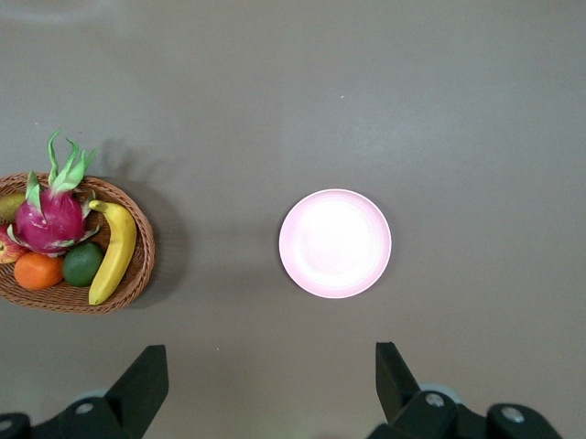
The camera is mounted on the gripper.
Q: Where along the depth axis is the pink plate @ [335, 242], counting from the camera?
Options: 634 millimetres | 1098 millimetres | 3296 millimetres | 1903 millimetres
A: 634 millimetres
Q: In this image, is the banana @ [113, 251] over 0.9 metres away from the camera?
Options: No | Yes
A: No
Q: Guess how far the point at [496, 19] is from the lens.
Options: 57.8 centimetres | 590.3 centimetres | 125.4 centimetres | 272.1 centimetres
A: 57.8 centimetres
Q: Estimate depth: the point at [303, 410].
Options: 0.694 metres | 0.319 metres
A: 0.694 metres
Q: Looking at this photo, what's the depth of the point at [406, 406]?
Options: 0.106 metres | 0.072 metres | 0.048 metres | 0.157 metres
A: 0.106 metres
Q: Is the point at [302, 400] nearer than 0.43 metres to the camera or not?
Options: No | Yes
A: No
